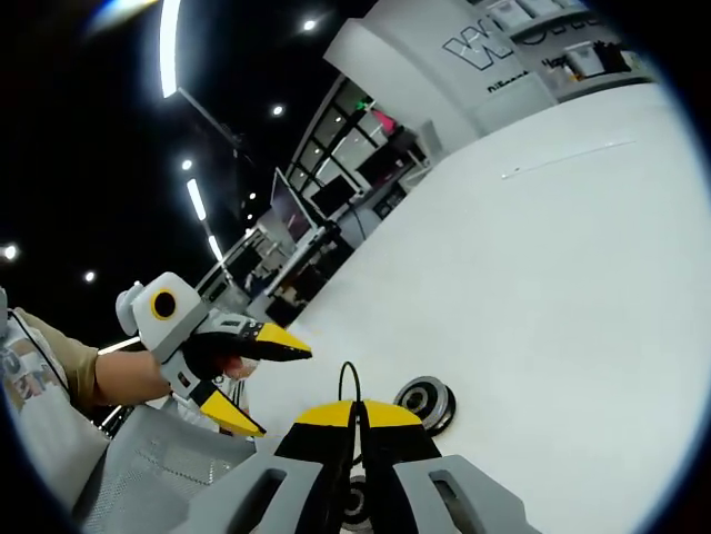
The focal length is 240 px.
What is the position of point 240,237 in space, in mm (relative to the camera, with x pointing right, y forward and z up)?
(-2251, 4065, 867)

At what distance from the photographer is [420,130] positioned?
5.539ft

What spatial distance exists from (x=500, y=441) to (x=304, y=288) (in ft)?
10.17

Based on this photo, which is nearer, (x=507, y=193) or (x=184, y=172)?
(x=507, y=193)

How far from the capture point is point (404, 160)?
1.97 meters

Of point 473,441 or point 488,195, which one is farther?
point 488,195

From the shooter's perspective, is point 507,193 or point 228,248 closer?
point 507,193

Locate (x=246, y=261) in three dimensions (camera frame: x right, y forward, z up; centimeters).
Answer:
(-150.7, 291.6, 28.0)

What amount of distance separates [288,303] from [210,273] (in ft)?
6.13

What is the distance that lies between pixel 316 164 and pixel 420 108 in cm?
244.7

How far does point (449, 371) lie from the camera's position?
6.43 inches

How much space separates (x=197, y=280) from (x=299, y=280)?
2.40 meters

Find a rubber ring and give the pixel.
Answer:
(344,375)

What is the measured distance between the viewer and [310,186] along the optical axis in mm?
3906

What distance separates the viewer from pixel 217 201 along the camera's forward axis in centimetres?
292.4

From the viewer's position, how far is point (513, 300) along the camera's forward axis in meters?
0.16

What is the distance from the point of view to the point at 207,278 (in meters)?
3.71

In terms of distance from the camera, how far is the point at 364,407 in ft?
0.30
